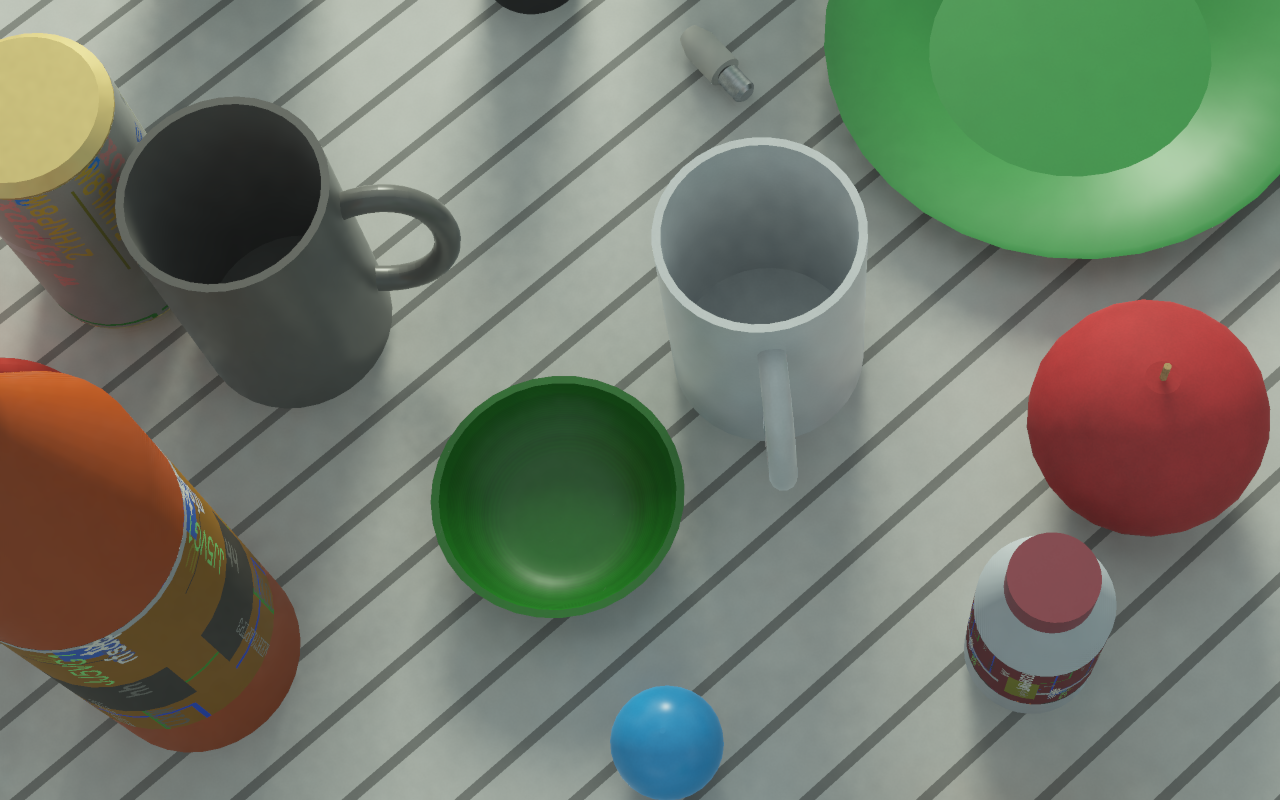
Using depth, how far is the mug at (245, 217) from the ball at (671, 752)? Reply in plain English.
My estimate is 271 millimeters.
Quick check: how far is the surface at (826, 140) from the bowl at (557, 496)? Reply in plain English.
I get 182 millimeters.
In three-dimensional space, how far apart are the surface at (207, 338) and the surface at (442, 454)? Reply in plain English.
Estimated: 95 millimeters.
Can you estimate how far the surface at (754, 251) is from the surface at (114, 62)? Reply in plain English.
Estimated: 289 millimeters.
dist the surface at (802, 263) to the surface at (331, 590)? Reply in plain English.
Close to 218 millimeters.
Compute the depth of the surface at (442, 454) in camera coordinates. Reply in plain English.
769 millimeters.
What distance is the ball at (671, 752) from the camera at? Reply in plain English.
That's 709 millimeters.
